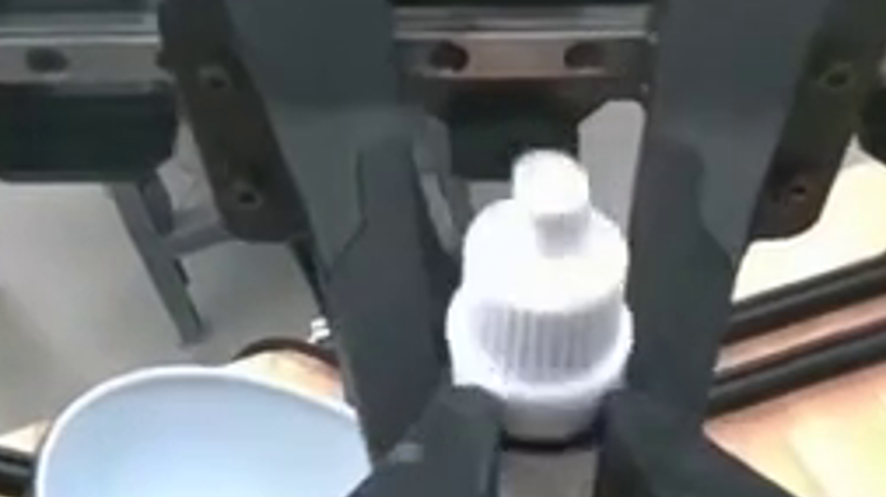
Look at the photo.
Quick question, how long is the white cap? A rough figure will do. 3cm.
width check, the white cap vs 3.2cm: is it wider No.
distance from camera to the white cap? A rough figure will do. 10cm.
